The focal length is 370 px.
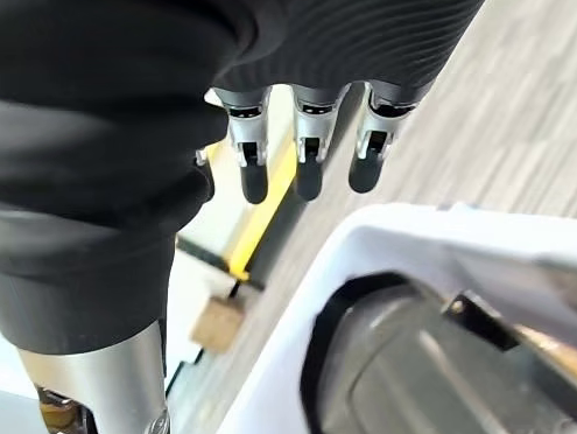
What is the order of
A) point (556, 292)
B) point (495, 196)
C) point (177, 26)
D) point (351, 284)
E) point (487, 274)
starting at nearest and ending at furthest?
point (177, 26), point (556, 292), point (487, 274), point (351, 284), point (495, 196)

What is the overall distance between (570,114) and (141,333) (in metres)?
0.898

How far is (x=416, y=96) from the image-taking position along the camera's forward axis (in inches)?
4.54

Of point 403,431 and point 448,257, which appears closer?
point 403,431

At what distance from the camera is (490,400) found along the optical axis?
14.1 centimetres

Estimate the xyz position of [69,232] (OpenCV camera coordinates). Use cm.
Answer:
(-3.2, 0.2, 5.4)

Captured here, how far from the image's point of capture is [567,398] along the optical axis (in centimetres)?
12.0

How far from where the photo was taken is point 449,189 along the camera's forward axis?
891 mm

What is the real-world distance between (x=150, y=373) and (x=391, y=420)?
15.3 cm

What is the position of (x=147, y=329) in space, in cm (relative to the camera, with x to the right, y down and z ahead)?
(-2.8, 2.2, 7.1)

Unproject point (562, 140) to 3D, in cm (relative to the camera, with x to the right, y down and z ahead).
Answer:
(52.1, -14.3, 72.0)

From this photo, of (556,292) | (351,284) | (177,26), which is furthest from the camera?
(351,284)

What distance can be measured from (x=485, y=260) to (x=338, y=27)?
14.9cm

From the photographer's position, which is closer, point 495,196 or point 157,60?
point 157,60

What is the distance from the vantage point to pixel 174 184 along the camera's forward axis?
62 millimetres

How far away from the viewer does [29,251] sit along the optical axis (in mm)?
52

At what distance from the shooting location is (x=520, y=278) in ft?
0.555

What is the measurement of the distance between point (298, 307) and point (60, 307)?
0.260 metres

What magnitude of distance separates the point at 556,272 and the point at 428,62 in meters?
0.110

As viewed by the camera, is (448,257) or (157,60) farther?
(448,257)

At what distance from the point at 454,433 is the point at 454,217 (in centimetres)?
10.6

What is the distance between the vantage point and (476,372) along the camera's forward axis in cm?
15.2

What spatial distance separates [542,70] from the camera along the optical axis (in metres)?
0.835
